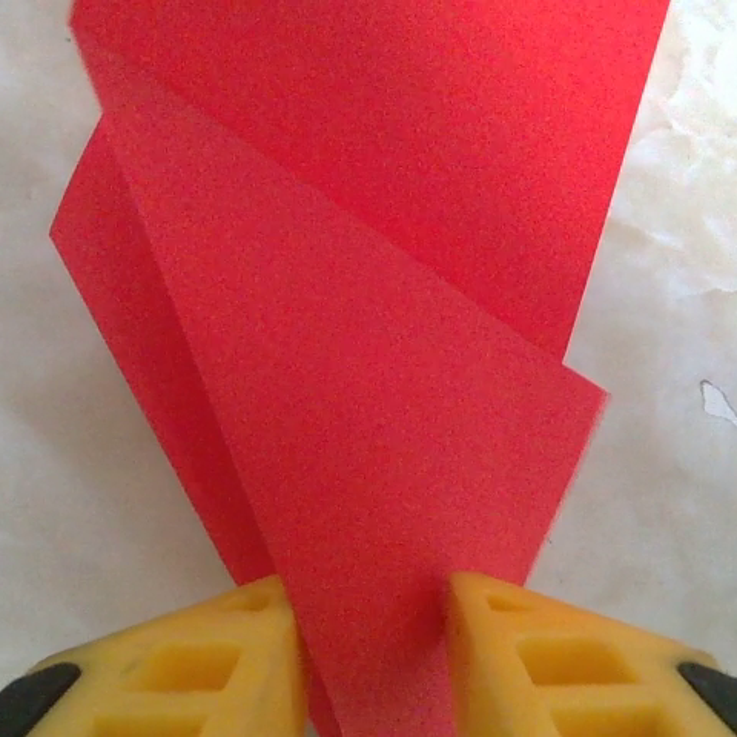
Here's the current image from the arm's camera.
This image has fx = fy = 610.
For alignment with the red paper at (464,126), the direction of travel is right.
The red paper at (464,126) has a depth from the camera of 12.2 cm.
